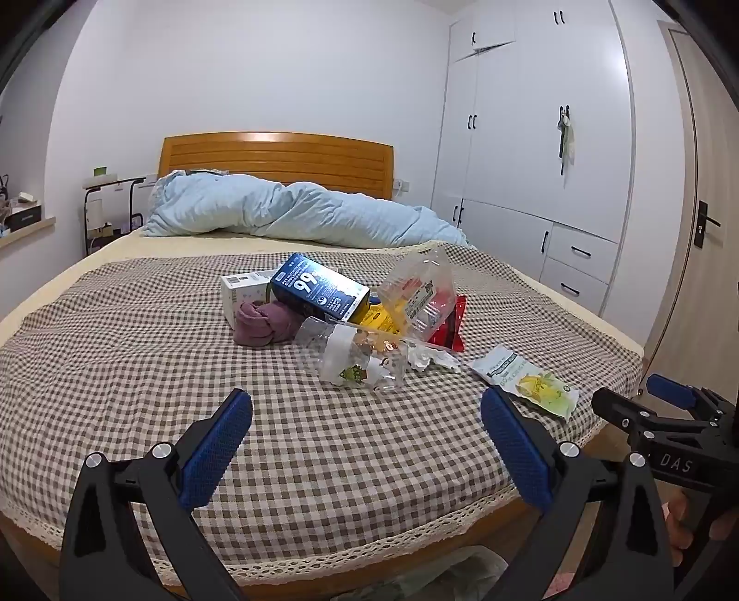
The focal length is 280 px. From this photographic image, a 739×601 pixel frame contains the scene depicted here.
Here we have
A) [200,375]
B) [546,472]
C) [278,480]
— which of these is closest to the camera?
[546,472]

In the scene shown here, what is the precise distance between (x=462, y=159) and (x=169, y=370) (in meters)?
2.508

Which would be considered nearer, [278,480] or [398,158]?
[278,480]

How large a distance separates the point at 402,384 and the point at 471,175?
87.75 inches

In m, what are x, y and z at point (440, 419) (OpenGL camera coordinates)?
(0.081, -0.116, -0.284)

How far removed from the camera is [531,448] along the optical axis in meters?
0.070

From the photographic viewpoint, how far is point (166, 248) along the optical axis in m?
0.832

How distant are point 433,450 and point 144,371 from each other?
0.336 m

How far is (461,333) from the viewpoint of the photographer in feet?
1.628

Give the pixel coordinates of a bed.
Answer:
(116, 370)

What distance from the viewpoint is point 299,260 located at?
391mm

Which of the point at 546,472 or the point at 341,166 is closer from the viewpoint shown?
the point at 546,472

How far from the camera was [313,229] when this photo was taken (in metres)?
1.011

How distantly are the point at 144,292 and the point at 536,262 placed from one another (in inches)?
74.07

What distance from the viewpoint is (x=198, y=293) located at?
0.495m

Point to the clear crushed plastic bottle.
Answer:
(356,358)

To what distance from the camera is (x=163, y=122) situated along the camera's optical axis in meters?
1.262

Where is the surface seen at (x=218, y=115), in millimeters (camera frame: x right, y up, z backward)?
(-1022, 1353, -1426)

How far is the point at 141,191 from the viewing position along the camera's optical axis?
1.249 metres
